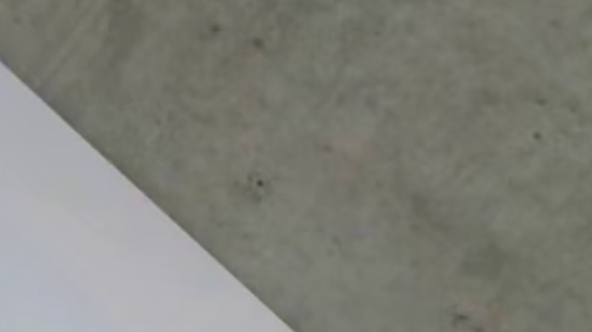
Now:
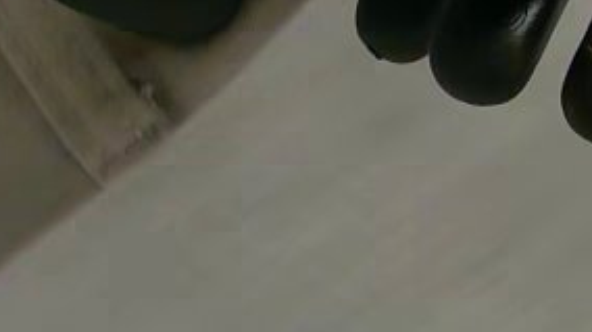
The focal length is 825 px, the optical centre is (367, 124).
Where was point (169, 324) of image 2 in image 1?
[352, 125]
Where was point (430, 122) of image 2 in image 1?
out of view
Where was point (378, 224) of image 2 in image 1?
out of view
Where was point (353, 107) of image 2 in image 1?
out of view
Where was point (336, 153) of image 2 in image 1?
out of view
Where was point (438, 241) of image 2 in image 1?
out of view
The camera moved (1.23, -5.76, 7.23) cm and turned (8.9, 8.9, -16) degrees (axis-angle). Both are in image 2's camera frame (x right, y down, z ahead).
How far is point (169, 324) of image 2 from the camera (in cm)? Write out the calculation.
Match in image 1: (352, 125)
Lens distortion: small
With the camera's turn undone = (352, 125) rotated by (-8.9, -8.9, 16) degrees = (205, 231)
Shift in y = 231 − 324 = -93 px
Pixels from centre = 231 − 124 = 107 px
Depth = (focal length × move down − pixels from centre × move ahead) ÷ shift = (825 × (-5.76) − 107 × 7.23) ÷ (-93) = (-4752 − 773.61) ÷ (-93) = -5525.61 ÷ (-93) = 59.4 cm
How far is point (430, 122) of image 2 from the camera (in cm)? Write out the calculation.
Match in image 1: out of view, so can't triangulate
Estimated depth ≈ 59.3 cm
